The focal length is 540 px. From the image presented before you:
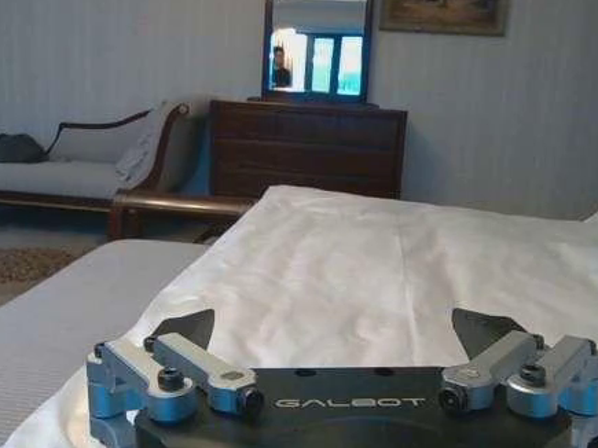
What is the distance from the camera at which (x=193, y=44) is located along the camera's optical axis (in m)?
3.52

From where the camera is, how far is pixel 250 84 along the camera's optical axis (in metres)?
3.54

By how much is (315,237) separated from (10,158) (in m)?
2.88

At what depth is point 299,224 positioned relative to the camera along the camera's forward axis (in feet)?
4.36

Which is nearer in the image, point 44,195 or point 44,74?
point 44,195

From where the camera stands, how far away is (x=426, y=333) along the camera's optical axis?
0.75 metres

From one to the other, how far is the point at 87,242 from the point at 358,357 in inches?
108.77

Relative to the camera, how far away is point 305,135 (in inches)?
122.65

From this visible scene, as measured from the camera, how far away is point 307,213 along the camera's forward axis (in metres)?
1.45

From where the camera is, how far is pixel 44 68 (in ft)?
11.95

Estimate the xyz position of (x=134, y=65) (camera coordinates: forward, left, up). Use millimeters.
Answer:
(3582, 1103, 1063)

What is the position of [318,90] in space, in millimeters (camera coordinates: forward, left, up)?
(3483, -126, 871)

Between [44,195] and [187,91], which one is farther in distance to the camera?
[187,91]

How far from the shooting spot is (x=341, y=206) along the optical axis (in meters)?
1.52

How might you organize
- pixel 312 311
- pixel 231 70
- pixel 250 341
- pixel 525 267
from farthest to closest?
1. pixel 231 70
2. pixel 525 267
3. pixel 312 311
4. pixel 250 341

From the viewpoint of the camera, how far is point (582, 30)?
327.3 cm

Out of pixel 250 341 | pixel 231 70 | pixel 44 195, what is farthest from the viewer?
pixel 231 70

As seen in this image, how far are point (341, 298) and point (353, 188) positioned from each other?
233.2cm

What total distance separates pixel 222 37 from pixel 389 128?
1294 millimetres

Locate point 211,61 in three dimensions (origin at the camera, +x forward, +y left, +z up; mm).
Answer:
(3527, 579, 1074)

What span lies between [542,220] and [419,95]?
6.478ft

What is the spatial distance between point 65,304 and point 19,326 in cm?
12.6
